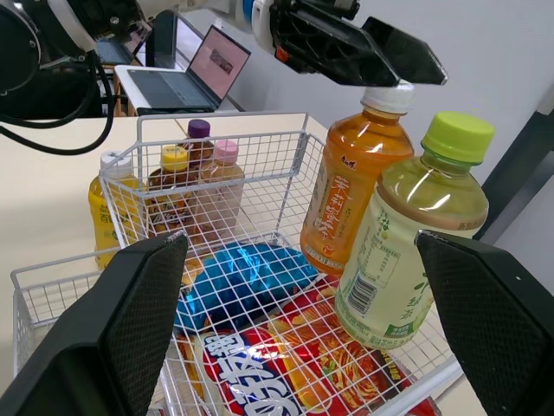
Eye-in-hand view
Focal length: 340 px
In camera directions, the laptop located at <196, 90> must be moved to the purple cap located at <199, 127> by 197 millimeters right, 325 millimeters down and 777 millimeters back.
Against the laptop, in depth from the camera, the pink cap located at <226, 152> is closer.
For the pink cap located at <226, 152> to get to the yellow cap located at <459, 136>, it must be dragged across the image to the right.
